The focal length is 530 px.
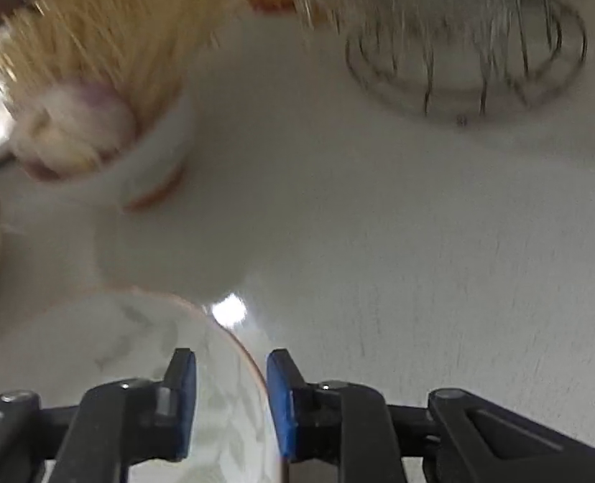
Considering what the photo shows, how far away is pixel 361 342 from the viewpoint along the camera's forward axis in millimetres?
235

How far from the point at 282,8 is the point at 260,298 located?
27.3 cm

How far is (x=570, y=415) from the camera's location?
187mm

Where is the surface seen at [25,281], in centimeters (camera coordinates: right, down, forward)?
(-18.5, 2.9, 32.6)

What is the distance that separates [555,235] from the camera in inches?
9.25

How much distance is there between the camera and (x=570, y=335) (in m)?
0.21

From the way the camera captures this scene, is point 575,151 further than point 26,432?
Yes

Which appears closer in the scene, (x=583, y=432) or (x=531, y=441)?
(x=531, y=441)

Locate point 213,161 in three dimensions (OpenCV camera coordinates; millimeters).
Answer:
(-54, -52, 335)

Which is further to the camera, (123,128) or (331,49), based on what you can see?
(331,49)

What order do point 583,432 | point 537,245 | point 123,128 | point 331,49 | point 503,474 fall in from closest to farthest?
point 503,474, point 583,432, point 537,245, point 123,128, point 331,49

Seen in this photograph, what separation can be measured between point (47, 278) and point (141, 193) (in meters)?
0.09

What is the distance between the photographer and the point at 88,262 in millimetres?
319

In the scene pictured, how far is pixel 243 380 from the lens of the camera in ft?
0.68

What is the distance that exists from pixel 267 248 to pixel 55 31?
193mm

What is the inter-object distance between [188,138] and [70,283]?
0.12 metres

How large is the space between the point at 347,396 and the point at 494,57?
0.27m

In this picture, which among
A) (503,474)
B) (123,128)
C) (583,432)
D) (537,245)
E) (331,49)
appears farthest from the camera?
(331,49)

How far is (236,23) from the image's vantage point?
429 millimetres

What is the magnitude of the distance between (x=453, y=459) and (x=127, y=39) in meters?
0.28

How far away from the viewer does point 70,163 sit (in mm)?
267

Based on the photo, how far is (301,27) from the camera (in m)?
0.40

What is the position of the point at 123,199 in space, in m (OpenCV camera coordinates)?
(-0.105, -0.026, 0.309)
